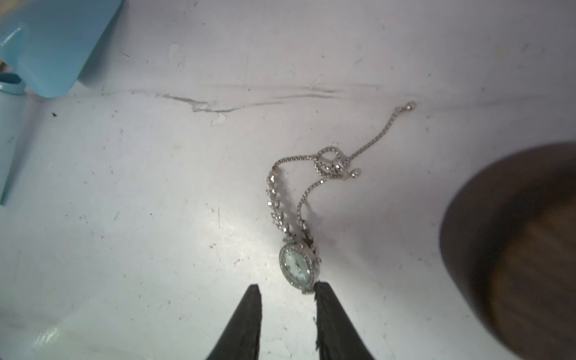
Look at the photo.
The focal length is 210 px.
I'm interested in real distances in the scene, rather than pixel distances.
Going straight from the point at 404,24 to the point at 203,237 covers 17.4 centimetres.
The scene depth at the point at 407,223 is 12.4 centimetres.
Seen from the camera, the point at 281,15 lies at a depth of 12.7 centimetres.
